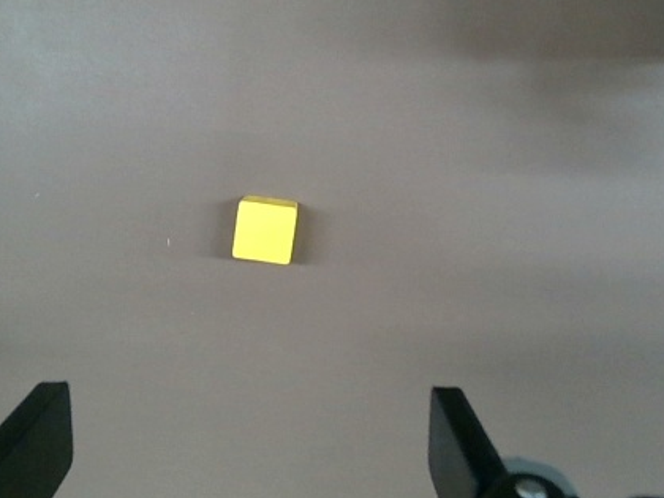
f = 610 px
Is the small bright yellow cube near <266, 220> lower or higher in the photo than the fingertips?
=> Higher
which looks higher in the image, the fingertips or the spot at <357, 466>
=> The fingertips
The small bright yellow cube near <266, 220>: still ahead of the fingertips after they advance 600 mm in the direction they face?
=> No
